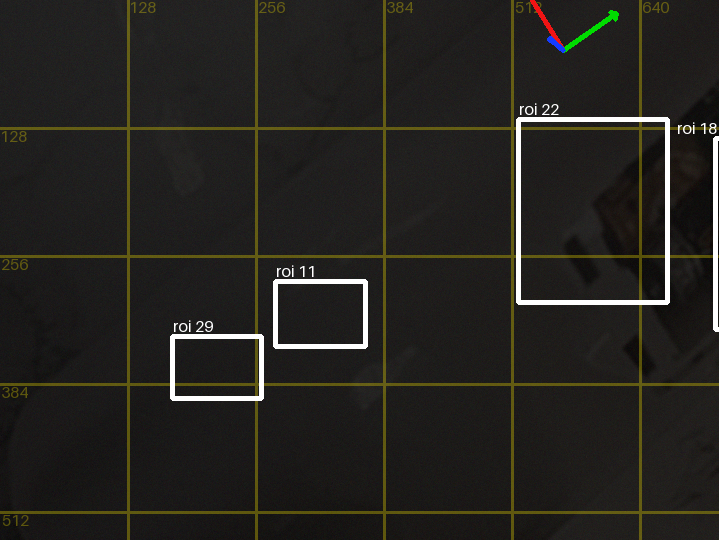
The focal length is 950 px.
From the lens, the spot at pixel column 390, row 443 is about 0.08 meters away.
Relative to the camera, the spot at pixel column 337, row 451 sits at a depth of 0.08 meters.
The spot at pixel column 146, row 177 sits 0.09 meters from the camera.
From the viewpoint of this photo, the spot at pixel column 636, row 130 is 0.08 meters away.
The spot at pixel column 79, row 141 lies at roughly 0.09 meters from the camera.
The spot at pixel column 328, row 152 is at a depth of 0.09 meters.
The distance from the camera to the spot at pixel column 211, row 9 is 0.09 meters.
